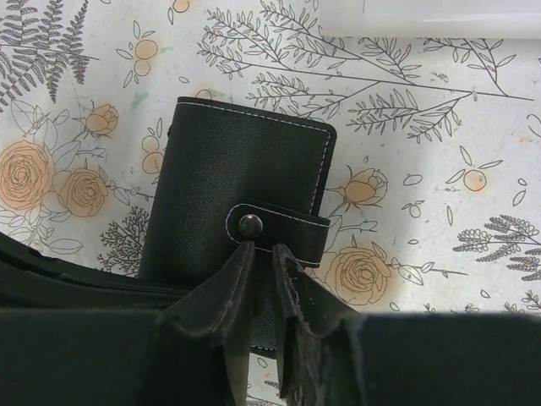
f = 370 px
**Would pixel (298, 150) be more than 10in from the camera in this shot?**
no

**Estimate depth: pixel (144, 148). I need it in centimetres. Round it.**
approximately 19cm

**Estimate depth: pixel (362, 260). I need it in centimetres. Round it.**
approximately 16cm

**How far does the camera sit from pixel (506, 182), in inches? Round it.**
approximately 6in

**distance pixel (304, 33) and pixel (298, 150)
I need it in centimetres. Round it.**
approximately 6cm

